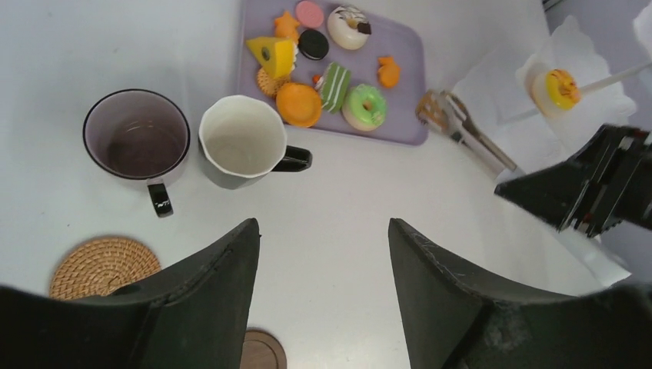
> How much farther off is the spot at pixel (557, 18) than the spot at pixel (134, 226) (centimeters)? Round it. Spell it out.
Forty-three centimetres
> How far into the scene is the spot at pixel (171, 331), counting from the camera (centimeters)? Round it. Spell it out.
Six centimetres
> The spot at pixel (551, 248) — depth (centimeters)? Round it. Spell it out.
Sixty-two centimetres
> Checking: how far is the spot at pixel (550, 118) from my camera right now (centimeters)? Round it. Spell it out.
Forty-seven centimetres
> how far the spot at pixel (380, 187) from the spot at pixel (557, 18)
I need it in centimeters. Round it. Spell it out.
Sixty-nine centimetres
